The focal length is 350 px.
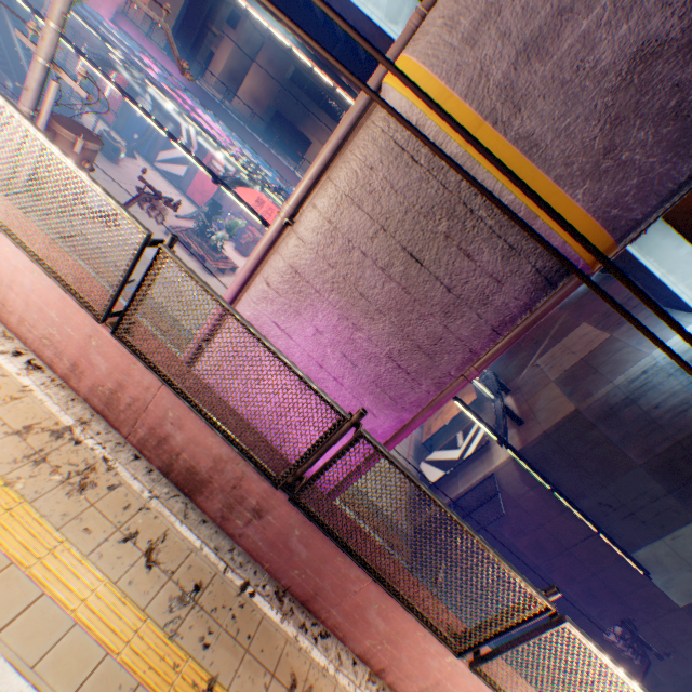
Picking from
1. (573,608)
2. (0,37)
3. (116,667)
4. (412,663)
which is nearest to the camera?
(116,667)

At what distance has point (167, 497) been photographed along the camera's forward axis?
387cm

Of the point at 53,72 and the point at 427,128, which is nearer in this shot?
the point at 427,128

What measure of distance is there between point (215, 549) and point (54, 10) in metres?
7.84

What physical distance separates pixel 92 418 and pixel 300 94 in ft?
166

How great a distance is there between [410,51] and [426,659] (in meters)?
6.59

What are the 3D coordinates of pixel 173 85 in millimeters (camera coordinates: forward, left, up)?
(19141, 9540, 14385)

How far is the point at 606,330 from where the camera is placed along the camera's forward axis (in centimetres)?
1552

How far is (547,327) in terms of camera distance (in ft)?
68.5

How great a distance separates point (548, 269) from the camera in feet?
13.0

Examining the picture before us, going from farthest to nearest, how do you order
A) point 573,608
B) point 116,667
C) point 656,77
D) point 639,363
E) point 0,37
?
point 0,37 > point 573,608 > point 639,363 > point 656,77 > point 116,667

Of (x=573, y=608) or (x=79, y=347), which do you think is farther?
(x=573, y=608)

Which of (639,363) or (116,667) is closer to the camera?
(116,667)

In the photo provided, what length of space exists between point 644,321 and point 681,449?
192 inches

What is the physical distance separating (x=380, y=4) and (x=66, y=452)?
1547cm

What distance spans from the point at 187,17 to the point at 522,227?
4653cm

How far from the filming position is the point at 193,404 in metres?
3.61

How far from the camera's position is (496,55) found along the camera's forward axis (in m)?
3.53

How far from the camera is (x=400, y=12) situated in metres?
11.5

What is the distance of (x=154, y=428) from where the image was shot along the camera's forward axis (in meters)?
3.87

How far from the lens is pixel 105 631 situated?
9.20 ft

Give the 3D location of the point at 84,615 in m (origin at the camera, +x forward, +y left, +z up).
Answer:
(2.79, 2.10, -2.17)

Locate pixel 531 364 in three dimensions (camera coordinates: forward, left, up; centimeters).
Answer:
(1891, -1013, -103)
